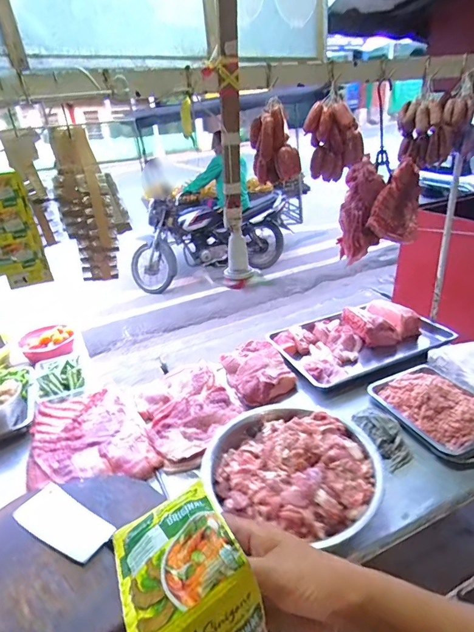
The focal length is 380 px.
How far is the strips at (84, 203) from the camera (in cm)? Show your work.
Opposite edges: (58, 127), (117, 278)
Real span ≈ 36.3 cm
Span in pixels = √((117 - 58)² + (278 - 127)²) = 162 px
Depth = focal length · real span / span in pixels = 380 · 36.3 / 162 = 85.1 cm
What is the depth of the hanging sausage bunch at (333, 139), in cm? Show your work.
Opposite edges: (334, 97), (335, 182)
Real span ≈ 21.7 cm
Span in pixels = √((335 - 334)² + (182 - 97)²) = 85 px
Depth = focal length · real span / span in pixels = 380 · 21.7 / 85 = 97.0 cm
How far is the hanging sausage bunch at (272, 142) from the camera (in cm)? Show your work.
Opposite edges: (269, 102), (297, 178)
Real span ≈ 19.5 cm
Span in pixels = √((297 - 269)² + (178 - 102)²) = 81 px
Depth = focal length · real span / span in pixels = 380 · 19.5 / 81 = 91.5 cm
